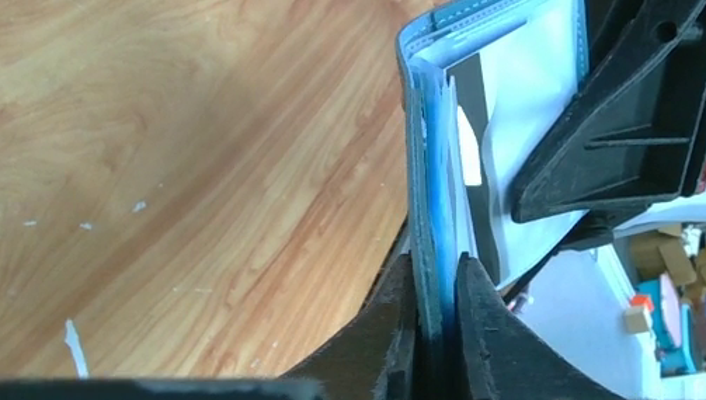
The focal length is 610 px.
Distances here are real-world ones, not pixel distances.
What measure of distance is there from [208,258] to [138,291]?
0.04m

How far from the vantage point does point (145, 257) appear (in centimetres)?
28.2

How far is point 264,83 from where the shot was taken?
0.37 metres

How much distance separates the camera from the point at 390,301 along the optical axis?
110mm

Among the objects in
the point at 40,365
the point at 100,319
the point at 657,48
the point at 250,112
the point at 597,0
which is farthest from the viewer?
the point at 250,112

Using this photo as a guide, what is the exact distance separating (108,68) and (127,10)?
35mm

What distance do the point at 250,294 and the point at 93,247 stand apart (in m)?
0.08

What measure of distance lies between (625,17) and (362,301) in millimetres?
242

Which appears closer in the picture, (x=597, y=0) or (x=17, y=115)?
(x=597, y=0)

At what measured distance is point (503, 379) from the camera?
0.07 m

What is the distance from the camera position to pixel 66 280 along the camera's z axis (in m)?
0.26

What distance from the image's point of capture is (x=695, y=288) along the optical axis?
3.92 meters

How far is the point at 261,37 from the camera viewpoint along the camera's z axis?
381mm

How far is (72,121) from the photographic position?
274 millimetres

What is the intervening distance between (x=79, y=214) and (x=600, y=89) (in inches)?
8.25

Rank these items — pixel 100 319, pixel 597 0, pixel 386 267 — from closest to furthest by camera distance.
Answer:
pixel 597 0 → pixel 100 319 → pixel 386 267

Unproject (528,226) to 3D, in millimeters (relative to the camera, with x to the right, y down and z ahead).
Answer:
(61, 9, 203)

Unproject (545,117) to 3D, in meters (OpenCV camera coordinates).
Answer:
(0.062, -0.027, 0.189)

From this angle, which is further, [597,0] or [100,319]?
[100,319]

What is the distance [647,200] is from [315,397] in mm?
205

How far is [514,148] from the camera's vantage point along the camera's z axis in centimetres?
18.9

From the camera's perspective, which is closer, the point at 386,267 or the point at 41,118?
the point at 41,118

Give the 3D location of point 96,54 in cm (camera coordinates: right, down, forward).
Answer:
(-11.3, -6.6, 29.1)
